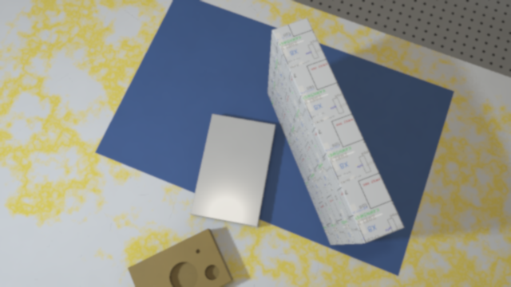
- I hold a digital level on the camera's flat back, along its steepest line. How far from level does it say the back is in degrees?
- ~14 degrees
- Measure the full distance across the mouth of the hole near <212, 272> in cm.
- ~1.8cm
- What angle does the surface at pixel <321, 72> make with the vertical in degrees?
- ~90 degrees
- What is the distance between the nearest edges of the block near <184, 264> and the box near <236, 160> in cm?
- ~1.3cm
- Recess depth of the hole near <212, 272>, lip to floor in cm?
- ~1.2cm
